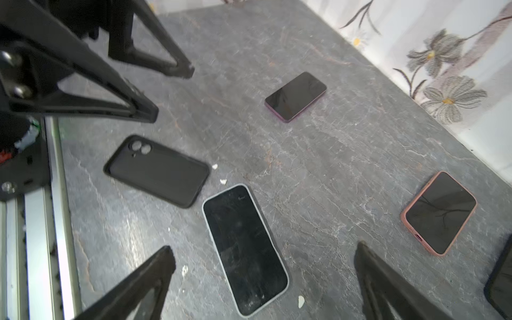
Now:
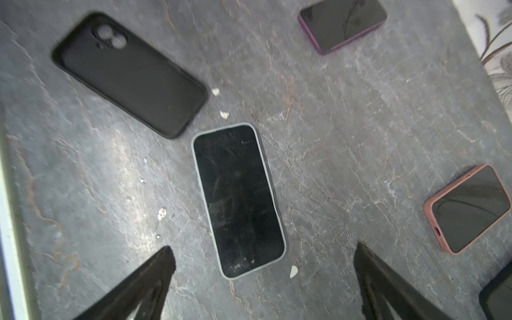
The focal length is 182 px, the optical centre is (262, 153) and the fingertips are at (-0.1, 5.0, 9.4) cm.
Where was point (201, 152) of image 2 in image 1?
[210, 213]
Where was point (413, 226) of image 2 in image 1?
[397, 238]
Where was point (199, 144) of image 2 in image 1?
[207, 207]
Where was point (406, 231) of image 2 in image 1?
[392, 244]
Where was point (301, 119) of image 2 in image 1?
[281, 171]
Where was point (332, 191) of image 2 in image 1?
[318, 222]
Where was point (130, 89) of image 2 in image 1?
[155, 179]
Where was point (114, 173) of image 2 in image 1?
[147, 244]
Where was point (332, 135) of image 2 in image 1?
[307, 177]
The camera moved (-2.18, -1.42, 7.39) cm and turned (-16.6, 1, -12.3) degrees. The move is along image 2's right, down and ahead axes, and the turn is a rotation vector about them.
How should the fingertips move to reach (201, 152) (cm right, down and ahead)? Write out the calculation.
In image 1: (210, 213)
Lens distortion: small
With the camera's turn undone = (210, 213) rotated by (16.6, -1, 12.3) degrees = (203, 147)
Disparity in y = 147 − 152 = -5 px, too small to triangulate
Depth by eye ≈ 20.0 cm
Right of the camera = (x − centre x) × depth ÷ focal length = (201 − 262) × 20.0 ÷ 182 = -6.7 cm
Down from the camera = (y − centre y) × depth ÷ focal length = (152 − 153) × 20.0 ÷ 182 = -0.1 cm
From the fingertips = (right, down, depth) − fingertips = (-6.7, -0.1, 20.0) − (-0.1, 5.0, 9.4) = (-6.6, -5.1, 10.6) cm
Is that point where the fingertips would close? no
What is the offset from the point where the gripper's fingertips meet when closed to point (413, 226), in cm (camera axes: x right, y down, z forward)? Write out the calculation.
In image 1: (397, 238)
Lens distortion: small
With the camera's turn undone = (397, 238) rotated by (16.6, -1, 12.3) degrees = (365, 202)
Disparity in x = 365 − 413 = -48 px
Pixels from centre = 365 − 262 = 103 px
Depth = (focal length × move right − pixels from centre × move ahead) ÷ disparity = (182 × (-2.18) − 103 × 7.39) ÷ (-48) = (-396.76 − 761.17) ÷ (-48) = -1157.93 ÷ (-48) = 24.1 cm
Right of the camera ≈ 20.0 cm
Down from the camera ≈ 9.2 cm
From the fingertips = (right, down, depth) − fingertips = (20.0, 9.2, 24.1) − (-0.1, 5.0, 9.4) = (20.1, 4.2, 14.7) cm
Is that point where the fingertips would close? no
